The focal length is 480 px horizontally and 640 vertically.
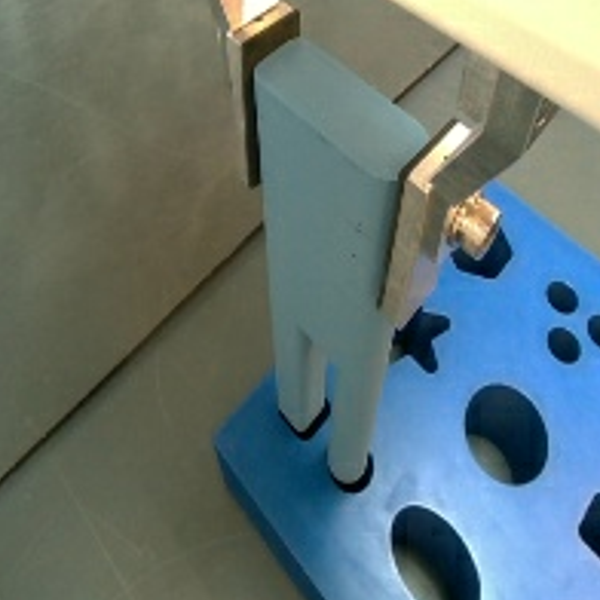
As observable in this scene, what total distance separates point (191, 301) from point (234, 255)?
1.73 inches

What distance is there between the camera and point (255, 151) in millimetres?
149

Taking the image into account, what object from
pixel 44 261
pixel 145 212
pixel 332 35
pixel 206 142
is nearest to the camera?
pixel 44 261

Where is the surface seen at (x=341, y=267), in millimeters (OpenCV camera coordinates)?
(12, -7, 142)

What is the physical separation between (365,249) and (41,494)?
25.8 centimetres

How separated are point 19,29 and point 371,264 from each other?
0.870 ft

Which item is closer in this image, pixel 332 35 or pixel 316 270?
pixel 316 270

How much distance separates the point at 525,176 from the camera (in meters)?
0.411

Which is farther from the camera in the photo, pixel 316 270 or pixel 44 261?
pixel 44 261

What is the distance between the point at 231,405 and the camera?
0.316 metres

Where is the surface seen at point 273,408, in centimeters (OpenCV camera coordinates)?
(-1.4, 4.4, 26.0)

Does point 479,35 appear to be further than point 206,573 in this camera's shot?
No

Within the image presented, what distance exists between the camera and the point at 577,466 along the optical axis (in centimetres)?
24.3

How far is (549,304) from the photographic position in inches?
11.40

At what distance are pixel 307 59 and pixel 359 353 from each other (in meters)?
0.070

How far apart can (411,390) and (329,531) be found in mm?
75

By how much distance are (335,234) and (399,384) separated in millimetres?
145

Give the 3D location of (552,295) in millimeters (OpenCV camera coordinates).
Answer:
(160, -2, 302)

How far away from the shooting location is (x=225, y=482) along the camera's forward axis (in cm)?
29.2

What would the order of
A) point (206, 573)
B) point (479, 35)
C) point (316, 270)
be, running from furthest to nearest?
point (206, 573)
point (316, 270)
point (479, 35)

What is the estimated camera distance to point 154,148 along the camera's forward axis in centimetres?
32.9

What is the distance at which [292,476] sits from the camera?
0.795 ft

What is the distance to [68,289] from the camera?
0.302 meters
